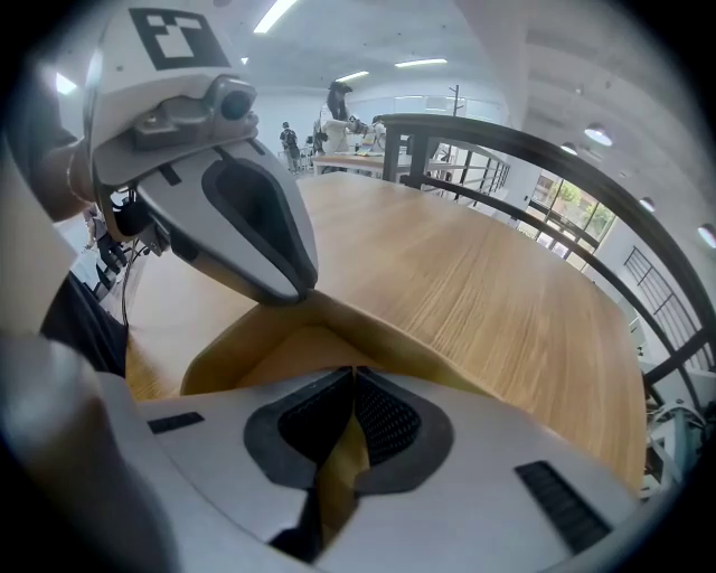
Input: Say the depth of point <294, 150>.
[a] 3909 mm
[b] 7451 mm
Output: [a] 3909 mm
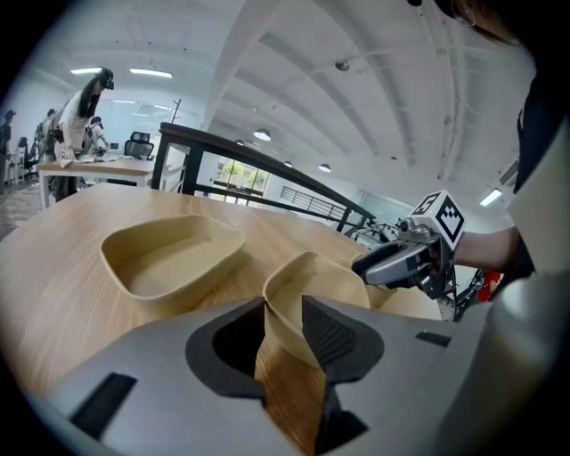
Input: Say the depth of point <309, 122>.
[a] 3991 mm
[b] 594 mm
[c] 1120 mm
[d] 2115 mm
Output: [a] 3991 mm
